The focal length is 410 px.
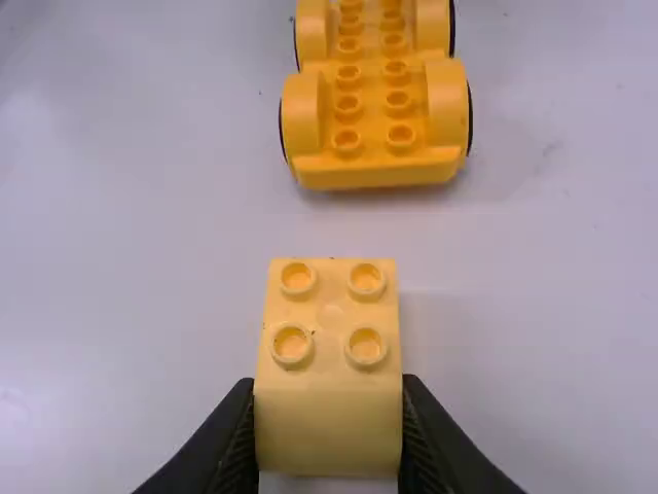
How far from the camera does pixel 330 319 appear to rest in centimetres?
9.4

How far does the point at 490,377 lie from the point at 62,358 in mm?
128

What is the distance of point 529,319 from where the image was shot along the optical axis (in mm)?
110

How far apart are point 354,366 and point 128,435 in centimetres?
7.0

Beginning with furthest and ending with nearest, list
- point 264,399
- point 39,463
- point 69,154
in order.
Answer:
point 69,154
point 39,463
point 264,399

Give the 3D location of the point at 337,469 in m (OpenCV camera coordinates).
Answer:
(0.002, 0.048, 0.089)

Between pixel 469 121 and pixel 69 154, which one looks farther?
pixel 69 154

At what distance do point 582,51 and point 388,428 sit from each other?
167mm

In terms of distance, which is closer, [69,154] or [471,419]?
[471,419]

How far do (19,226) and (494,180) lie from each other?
182mm

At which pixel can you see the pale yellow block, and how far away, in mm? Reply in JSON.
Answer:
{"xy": [329, 432], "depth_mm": 86}

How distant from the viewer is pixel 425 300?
11.8 centimetres

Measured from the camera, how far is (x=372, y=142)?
125mm

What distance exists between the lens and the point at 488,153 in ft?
0.47

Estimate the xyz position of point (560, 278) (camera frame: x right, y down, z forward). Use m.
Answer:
(0.066, 0.008, 0.115)

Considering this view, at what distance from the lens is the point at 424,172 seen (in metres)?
0.12

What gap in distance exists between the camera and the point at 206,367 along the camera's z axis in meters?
0.12

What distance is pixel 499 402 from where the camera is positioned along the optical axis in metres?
0.10
